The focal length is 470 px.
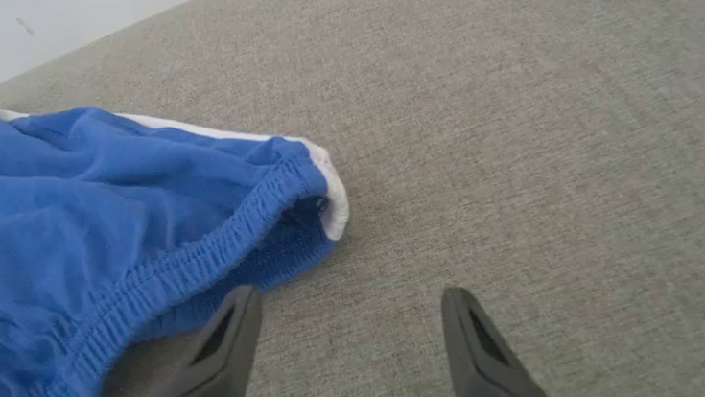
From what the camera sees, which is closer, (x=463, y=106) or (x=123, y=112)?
(x=463, y=106)

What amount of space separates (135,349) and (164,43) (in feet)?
0.76

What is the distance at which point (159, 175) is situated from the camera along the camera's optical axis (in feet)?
0.56

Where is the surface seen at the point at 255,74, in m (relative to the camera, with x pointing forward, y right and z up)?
(0.256, -0.051, 0.065)

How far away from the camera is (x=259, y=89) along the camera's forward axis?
244mm

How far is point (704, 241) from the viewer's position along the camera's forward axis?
142 mm

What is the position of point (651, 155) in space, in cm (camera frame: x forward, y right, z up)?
(16.4, 10.3, 1.5)

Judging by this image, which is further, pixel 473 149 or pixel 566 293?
pixel 473 149

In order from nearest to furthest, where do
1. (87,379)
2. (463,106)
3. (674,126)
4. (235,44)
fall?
1. (87,379)
2. (674,126)
3. (463,106)
4. (235,44)

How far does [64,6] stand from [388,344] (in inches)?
20.84

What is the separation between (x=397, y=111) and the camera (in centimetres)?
20.6

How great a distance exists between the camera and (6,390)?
14.0 centimetres

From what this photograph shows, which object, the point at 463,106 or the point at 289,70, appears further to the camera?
the point at 289,70

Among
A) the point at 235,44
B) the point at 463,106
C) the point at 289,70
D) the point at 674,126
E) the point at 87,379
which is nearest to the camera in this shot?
the point at 87,379

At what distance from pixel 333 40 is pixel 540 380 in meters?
0.20

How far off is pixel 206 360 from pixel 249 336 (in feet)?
0.04

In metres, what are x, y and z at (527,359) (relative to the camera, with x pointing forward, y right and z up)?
(0.133, 0.050, -0.046)

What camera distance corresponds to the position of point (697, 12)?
0.21m

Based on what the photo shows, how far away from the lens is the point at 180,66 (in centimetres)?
28.8

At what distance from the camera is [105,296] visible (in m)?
0.14

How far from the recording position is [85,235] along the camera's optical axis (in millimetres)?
146

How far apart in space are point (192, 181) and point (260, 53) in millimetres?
126
